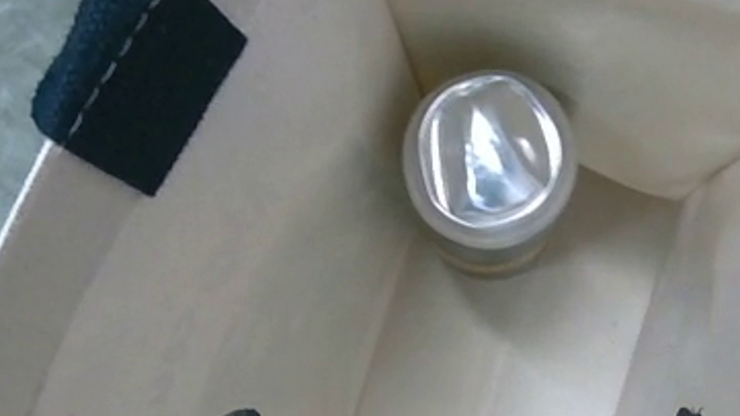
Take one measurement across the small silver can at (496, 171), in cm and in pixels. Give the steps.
Real span ≈ 5.3 cm
Edges: (409, 194), (574, 152)
Span in the image = √((574 − 409)² + (194 − 152)²) = 170 px
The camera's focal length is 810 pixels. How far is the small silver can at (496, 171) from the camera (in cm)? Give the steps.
Distance from the camera = focal length × real span ÷ span in the image = 810 × 5.3 ÷ 170 = 25.3 cm
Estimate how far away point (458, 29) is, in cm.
24.9
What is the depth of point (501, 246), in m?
0.258
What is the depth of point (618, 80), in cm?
25.6
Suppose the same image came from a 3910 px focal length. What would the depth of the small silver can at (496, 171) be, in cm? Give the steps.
Distance from the camera = focal length × real span ÷ span in the image = 3910 × 5.3 ÷ 170 = 121.9 cm
